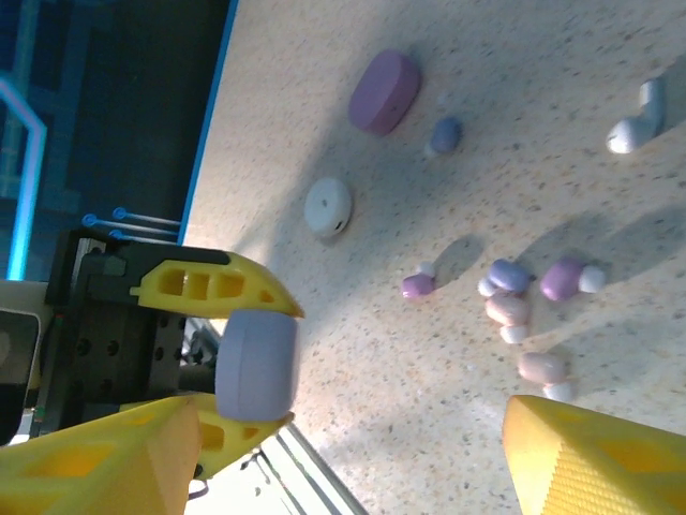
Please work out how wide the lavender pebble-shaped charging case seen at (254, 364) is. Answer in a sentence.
The lavender pebble-shaped charging case seen at (254, 364) measures 2.8 cm across.
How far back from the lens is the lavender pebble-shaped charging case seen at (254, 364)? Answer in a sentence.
The camera sees the lavender pebble-shaped charging case seen at (254, 364) at a depth of 14.6 cm.
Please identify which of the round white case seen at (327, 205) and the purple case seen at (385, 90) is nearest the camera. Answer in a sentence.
Comparing how far the round white case seen at (327, 205) and the purple case seen at (385, 90) are from the camera, the nearer is the purple case.
